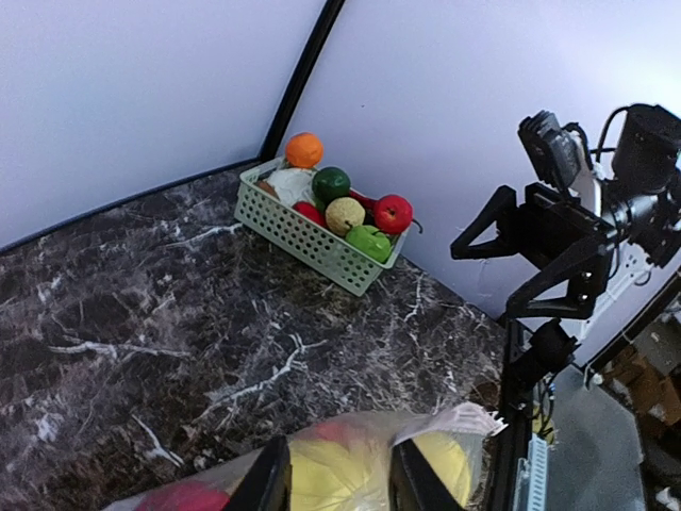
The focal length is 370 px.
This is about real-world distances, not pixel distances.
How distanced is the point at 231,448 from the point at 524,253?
347mm

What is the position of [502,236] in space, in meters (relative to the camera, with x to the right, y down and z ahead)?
(0.156, -0.018, 0.306)

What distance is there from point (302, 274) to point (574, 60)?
688 mm

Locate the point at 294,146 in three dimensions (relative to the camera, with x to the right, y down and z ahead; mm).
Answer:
(-72, -216, 689)

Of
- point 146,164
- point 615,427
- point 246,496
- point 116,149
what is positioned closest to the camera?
point 246,496

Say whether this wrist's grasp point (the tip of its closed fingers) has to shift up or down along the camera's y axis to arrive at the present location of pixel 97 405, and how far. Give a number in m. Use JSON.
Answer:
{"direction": "down", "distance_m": 0.096}

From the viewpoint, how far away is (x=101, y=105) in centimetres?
41.6

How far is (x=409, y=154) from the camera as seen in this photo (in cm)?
78.4

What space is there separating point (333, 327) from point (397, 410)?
0.15 m

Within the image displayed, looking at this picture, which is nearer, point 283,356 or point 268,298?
point 283,356

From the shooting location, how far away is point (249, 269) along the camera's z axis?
0.56 metres

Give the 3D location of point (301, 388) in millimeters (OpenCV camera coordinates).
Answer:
(-37, 161, 431)

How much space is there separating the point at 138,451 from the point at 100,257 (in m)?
0.28

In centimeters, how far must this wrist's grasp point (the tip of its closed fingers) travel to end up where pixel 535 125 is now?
22.6

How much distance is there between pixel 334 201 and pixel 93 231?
1.324ft

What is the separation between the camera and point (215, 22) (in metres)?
0.50

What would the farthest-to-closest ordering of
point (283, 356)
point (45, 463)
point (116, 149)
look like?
point (116, 149) > point (283, 356) > point (45, 463)

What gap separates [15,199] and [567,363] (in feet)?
2.94

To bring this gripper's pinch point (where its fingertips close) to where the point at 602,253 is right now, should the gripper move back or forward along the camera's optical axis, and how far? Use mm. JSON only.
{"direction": "forward", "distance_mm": 106}

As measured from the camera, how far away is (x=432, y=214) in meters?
0.81

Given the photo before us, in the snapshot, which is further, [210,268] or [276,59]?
[276,59]

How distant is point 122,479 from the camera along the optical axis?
0.837 feet

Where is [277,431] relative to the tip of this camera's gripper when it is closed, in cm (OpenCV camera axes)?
(-6.2, 13.9, 27.8)

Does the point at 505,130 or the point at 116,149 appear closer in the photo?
the point at 116,149

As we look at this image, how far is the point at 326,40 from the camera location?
29.82 inches

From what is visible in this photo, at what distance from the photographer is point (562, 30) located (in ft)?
1.75

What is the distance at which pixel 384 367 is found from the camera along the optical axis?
20.38 inches
